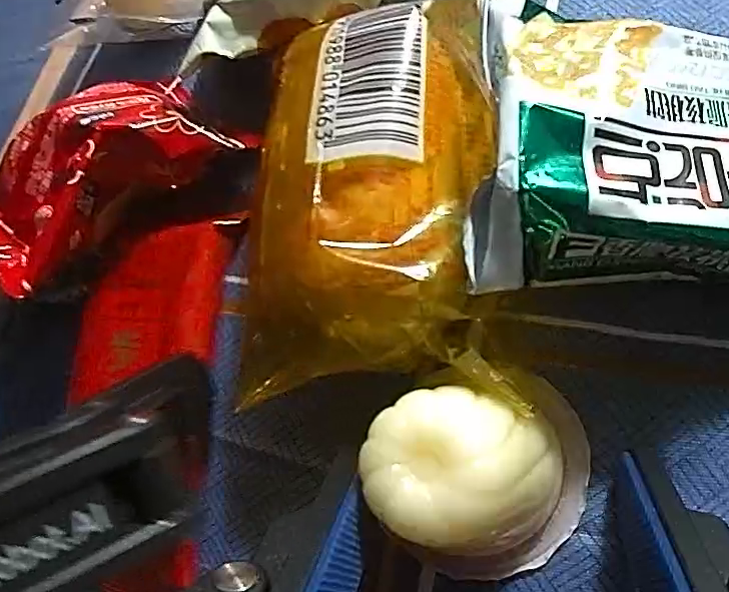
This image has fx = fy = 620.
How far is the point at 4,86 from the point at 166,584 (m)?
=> 0.276 m
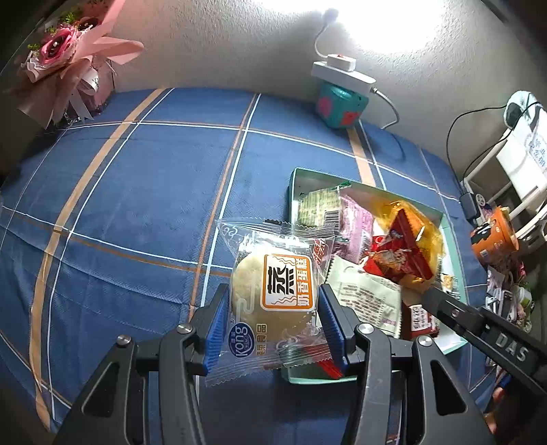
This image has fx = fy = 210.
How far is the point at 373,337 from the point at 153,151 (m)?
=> 0.338 m
